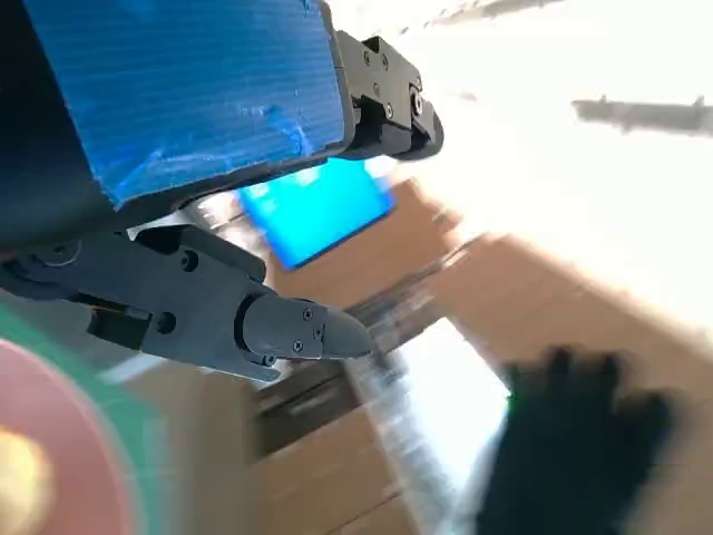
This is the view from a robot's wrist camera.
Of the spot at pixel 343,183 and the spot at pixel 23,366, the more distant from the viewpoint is the spot at pixel 343,183.
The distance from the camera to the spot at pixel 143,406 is 23 inches.
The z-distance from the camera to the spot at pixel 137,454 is 20 inches.
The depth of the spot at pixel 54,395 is 11 inches.
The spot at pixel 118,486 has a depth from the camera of 11 inches.
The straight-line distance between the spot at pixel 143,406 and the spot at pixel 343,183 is 28 inches.
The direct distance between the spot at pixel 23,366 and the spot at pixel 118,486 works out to 4 inches.
